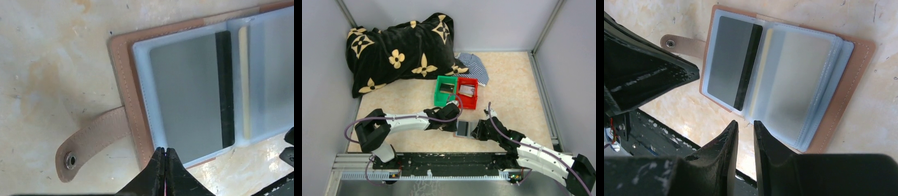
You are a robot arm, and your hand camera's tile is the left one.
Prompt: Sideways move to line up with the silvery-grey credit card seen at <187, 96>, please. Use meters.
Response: Right: 0.014 m

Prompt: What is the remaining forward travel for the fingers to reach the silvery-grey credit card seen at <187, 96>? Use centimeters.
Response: 3.1 cm

